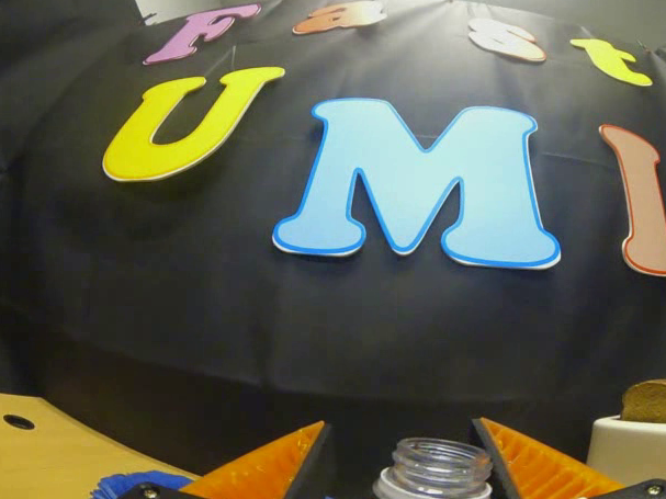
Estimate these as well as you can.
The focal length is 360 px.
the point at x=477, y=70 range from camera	546 millimetres
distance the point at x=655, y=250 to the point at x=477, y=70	481 millimetres
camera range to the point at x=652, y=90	487 millimetres
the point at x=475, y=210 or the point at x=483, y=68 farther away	The point at x=483, y=68
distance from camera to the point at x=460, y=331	362 millimetres
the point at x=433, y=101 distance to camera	512 millimetres
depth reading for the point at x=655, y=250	354 millimetres
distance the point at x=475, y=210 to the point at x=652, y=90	693 millimetres
